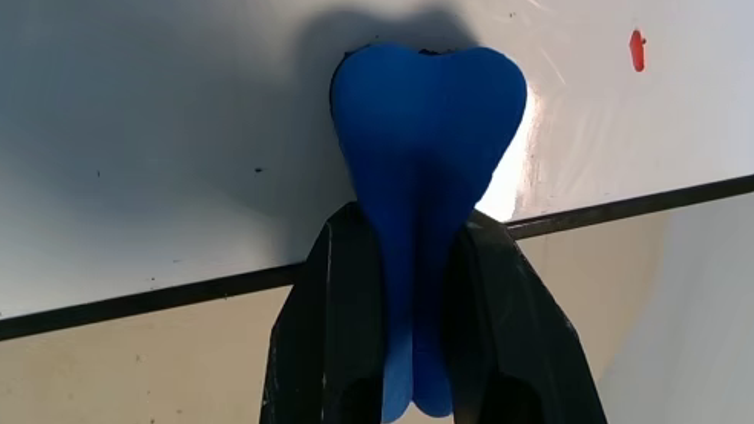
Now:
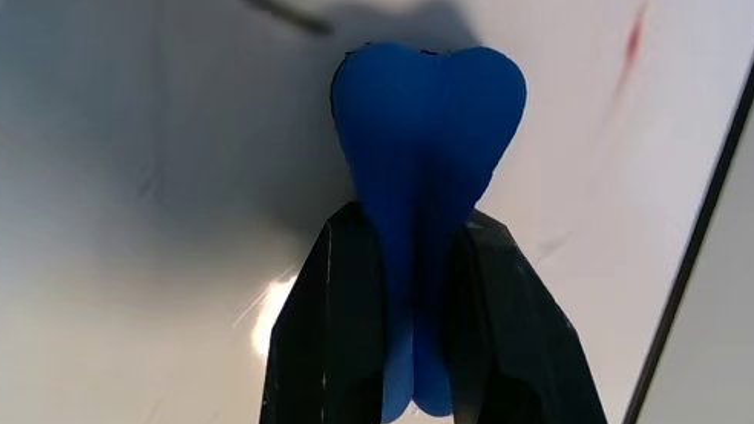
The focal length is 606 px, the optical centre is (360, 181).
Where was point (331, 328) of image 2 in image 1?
on the gripper
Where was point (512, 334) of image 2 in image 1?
on the gripper
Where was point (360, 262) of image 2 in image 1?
on the gripper
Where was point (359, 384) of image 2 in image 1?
on the gripper
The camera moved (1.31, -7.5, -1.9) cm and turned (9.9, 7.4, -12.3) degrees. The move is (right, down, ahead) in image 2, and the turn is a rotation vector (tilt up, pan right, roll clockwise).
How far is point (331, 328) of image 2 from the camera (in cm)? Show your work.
Same point in image 1: it moves with the camera, so can't triangulate
Estimated depth ≈ 8.7 cm
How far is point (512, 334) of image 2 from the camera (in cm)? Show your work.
Same point in image 1: it moves with the camera, so can't triangulate
Estimated depth ≈ 8.6 cm
